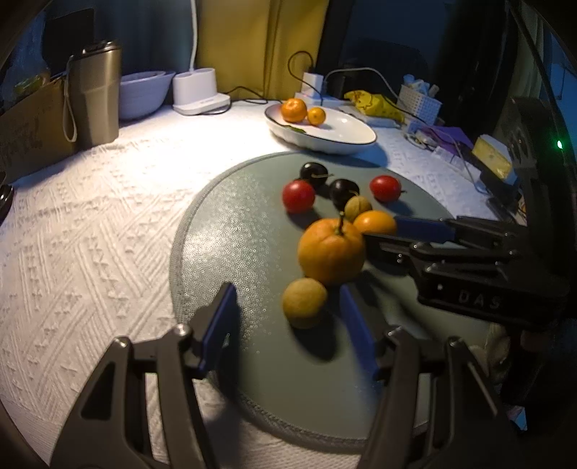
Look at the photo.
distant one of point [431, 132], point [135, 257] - Point [431, 132].
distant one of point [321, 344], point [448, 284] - Point [321, 344].
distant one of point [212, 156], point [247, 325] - Point [212, 156].
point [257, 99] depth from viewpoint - 44.7 cm.
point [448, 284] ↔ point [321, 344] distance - 7.7 cm.
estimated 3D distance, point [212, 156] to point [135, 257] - 15.3 cm.
